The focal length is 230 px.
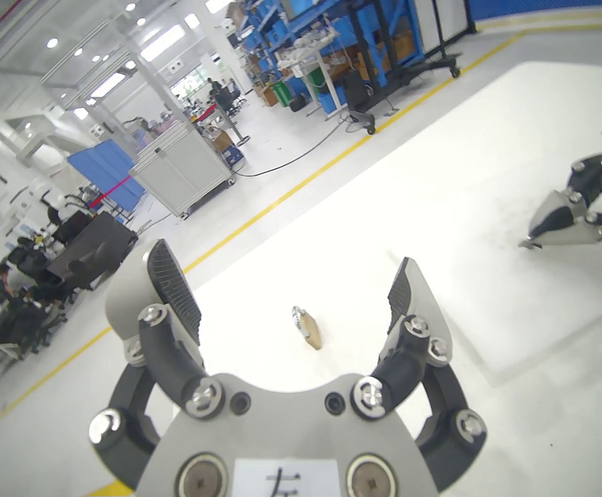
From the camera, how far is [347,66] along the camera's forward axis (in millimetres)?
2446

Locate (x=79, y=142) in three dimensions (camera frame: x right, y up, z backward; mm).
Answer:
(-5655, 2786, -5555)

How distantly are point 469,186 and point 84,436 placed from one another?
2.391 meters

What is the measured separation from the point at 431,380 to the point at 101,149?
328.41 inches

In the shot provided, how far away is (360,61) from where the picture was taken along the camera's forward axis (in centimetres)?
237.8

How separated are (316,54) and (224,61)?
485.5 cm

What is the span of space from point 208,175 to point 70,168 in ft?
16.615

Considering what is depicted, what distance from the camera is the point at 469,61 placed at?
1.885m

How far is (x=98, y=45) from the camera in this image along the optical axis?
2006 mm

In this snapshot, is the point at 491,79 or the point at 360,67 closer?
the point at 491,79

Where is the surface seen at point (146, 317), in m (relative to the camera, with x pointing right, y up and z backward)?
(-0.050, -0.024, -0.076)

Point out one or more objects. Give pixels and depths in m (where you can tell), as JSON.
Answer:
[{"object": "brass padlock", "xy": [308, 330], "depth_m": 0.280}, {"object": "key", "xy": [525, 244]}]

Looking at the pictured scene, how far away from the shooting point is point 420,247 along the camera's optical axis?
30.8cm

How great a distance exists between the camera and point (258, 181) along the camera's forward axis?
2.551 meters

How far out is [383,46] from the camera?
2144 millimetres

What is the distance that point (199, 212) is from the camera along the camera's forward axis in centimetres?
292.4

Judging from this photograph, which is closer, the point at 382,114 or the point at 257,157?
the point at 382,114

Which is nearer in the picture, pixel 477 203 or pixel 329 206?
pixel 477 203
